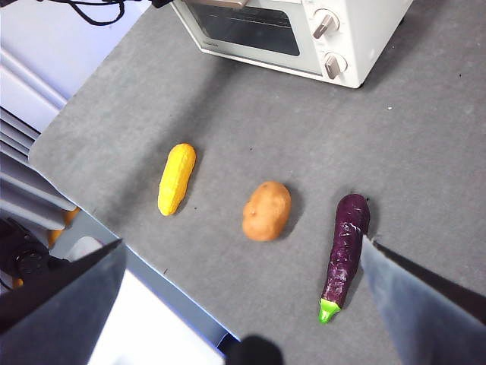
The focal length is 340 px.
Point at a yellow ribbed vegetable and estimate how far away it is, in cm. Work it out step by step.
Position in the image: (181, 160)
Edges: (164, 214), (186, 144)
Size in the image = sqrt((186 - 164)^2 + (214 - 144)^2) = 73 px
Real size: about 13.0 cm
Depth = focal length * real size / size in the image = 340 * 13.0 / 73 = 60.5 cm
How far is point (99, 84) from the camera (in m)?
0.850
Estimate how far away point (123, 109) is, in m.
0.773
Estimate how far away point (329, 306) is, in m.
0.083
